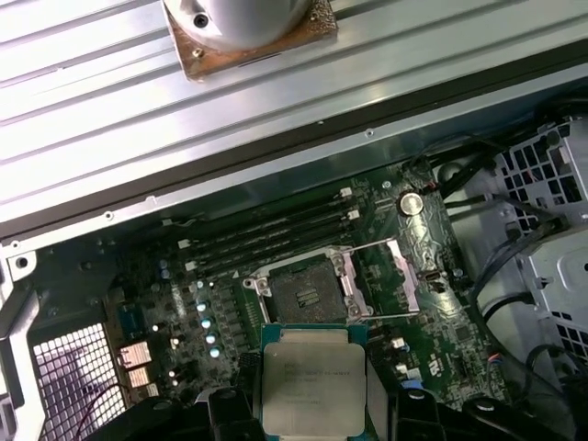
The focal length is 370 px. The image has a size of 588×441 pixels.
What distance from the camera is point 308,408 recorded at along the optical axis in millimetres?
149

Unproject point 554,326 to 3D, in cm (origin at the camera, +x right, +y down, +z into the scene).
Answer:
(23.8, 9.3, 32.7)

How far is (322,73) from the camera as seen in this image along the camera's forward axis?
0.359 meters

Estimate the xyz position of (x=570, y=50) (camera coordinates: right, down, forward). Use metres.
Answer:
(0.140, -0.088, 0.182)

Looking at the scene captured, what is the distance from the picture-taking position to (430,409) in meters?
0.104

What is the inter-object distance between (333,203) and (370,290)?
0.276ft

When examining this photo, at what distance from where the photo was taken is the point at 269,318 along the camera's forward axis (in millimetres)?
322

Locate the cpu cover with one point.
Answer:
(404, 274)

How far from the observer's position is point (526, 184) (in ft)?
1.005

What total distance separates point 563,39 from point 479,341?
0.299 m

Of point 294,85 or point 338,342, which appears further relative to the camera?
point 294,85

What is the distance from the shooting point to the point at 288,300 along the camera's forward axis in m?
0.323

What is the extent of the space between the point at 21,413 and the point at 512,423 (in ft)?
0.746

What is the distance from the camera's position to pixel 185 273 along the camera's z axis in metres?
0.327

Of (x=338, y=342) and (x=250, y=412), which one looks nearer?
(x=250, y=412)

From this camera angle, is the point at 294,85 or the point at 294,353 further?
the point at 294,85

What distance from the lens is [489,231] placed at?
0.340 metres

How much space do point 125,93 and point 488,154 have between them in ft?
1.161
